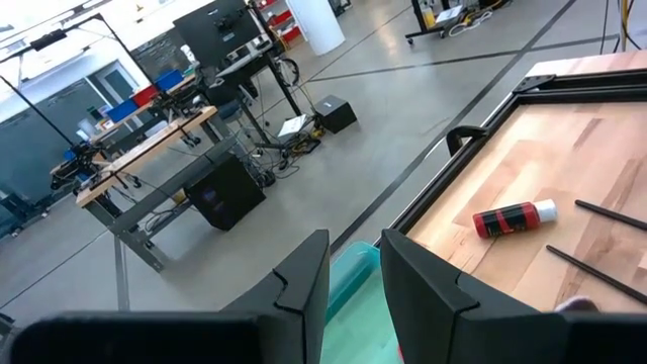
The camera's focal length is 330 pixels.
depth difference (the spot at [329, 183] farther than the spot at [408, 180]) (metres) = 0.5
the spot at [598, 93] range from camera (metres) = 0.6
the spot at [451, 105] depth estimate (metres) = 2.7
Euclidean distance the spot at [48, 281] to the spot at [451, 105] (metres) = 4.7
line length the spot at [408, 180] to the spot at [230, 56] (metres) = 2.1
